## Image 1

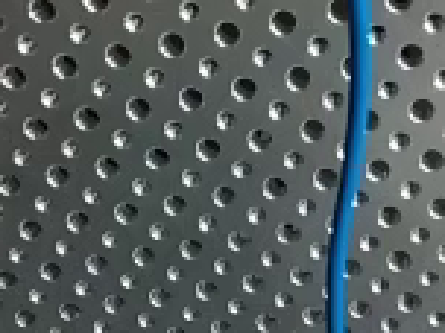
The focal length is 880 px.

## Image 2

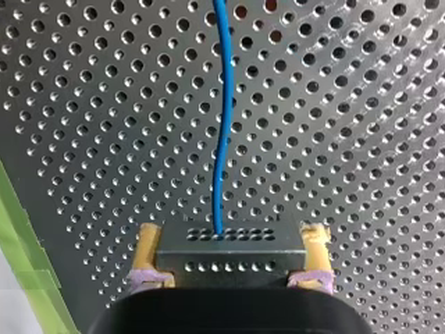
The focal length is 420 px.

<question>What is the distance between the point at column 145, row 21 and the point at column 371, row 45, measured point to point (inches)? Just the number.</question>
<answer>6.1</answer>
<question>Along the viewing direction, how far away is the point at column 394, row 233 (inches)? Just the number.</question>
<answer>14.1</answer>
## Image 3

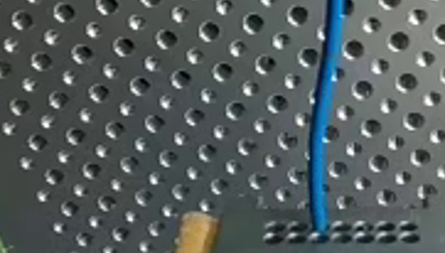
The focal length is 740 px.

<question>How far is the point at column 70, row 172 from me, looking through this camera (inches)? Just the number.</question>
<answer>15.0</answer>
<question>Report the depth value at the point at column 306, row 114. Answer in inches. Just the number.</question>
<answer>13.5</answer>
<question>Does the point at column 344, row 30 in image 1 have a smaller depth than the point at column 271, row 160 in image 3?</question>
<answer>Yes.</answer>
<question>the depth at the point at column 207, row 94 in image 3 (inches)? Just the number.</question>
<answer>13.7</answer>
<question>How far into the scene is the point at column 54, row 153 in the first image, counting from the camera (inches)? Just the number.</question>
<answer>13.6</answer>
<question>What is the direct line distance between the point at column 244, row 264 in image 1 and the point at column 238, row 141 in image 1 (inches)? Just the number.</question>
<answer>2.1</answer>
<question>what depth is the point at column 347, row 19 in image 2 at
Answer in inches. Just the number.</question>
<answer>11.0</answer>
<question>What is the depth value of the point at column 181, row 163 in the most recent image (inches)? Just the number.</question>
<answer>14.4</answer>
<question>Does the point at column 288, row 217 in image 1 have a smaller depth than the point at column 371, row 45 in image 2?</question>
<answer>No.</answer>
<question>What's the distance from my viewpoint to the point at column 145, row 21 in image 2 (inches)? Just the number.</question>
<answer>11.4</answer>
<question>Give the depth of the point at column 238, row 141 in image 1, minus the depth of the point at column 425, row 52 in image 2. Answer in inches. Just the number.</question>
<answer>1.7</answer>
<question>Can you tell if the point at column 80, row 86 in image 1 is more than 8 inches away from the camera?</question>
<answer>Yes.</answer>
